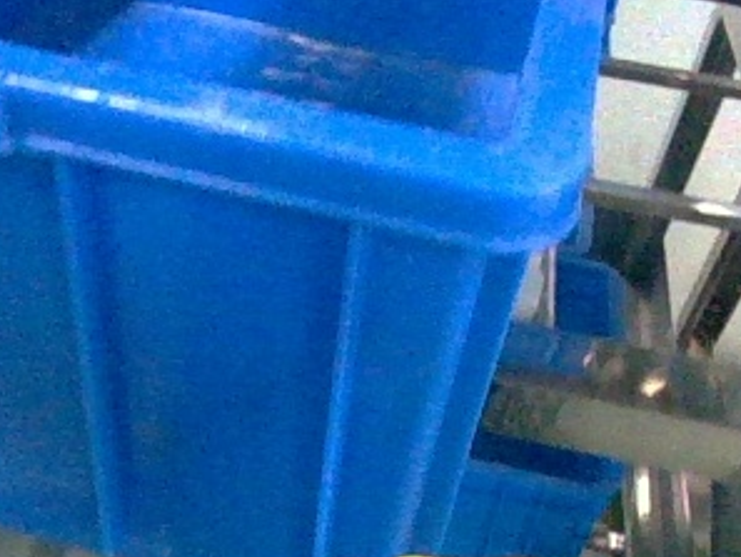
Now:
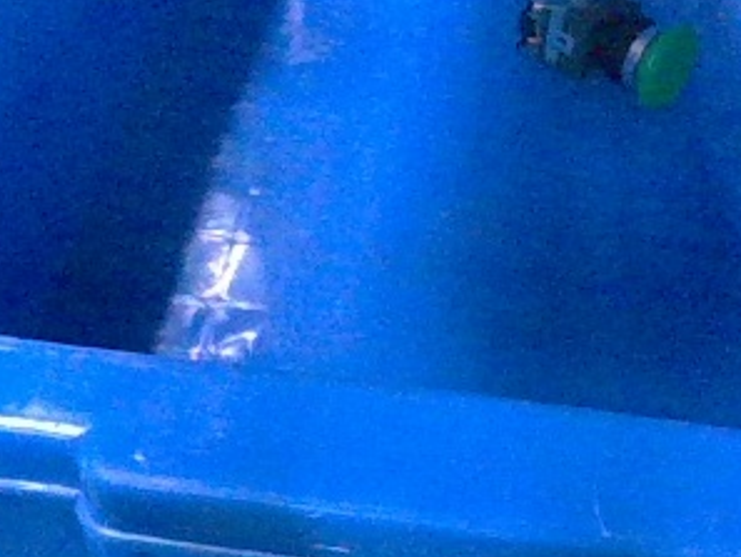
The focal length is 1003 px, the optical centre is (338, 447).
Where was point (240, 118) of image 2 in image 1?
hidden
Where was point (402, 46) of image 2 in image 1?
[178, 77]
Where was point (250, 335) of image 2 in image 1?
out of view
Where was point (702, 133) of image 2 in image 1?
hidden
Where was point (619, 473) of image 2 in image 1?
out of view
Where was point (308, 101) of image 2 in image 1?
hidden
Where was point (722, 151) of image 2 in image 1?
hidden
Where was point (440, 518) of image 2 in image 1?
out of view
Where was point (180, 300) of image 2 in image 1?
out of view
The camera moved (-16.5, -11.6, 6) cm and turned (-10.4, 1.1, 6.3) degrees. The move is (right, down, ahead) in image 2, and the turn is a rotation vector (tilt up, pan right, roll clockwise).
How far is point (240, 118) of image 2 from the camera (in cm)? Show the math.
Same point in image 1: hidden, so can't triangulate
Estimated depth ≈ 44.4 cm
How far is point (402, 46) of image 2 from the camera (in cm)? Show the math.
Same point in image 1: (178, 77)
Lens distortion: small
Without the rotation = (178, 77) rotated by (10.4, -1.1, -6.3) degrees = (89, -125)
Disparity in x = 89 - 402 = -313 px
Pixels from centre = 89 - 338 = -249 px
Depth = (focal length × move right - pixels from centre × move ahead) / disparity = (1003 × (-16.5) - (-249) × 6) / (-313) = (-16549.5 - (-1494)) / (-313) = -15055.5 / (-313) = 48.1 cm
